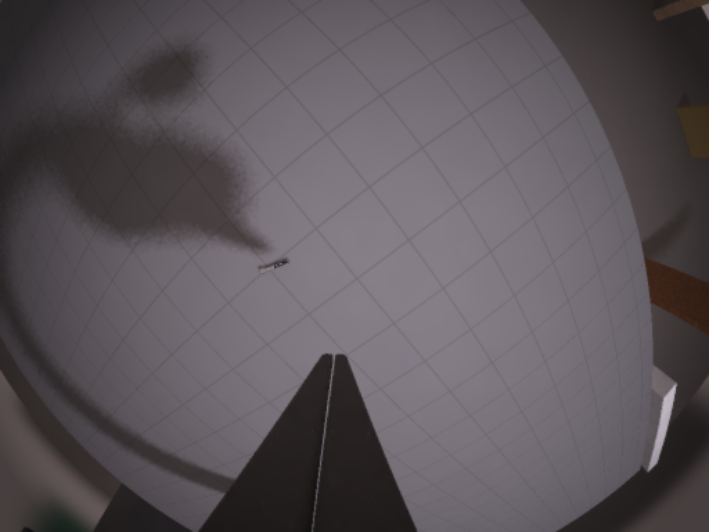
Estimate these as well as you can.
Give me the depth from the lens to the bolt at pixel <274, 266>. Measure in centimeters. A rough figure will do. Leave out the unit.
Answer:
20
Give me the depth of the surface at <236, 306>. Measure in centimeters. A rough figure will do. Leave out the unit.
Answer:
21
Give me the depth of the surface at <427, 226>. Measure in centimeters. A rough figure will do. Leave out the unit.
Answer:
20
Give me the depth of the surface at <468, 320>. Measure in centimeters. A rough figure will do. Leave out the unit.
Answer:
22
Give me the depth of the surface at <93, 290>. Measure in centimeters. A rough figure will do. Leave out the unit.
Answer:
21
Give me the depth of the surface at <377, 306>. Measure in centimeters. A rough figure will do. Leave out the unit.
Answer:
21
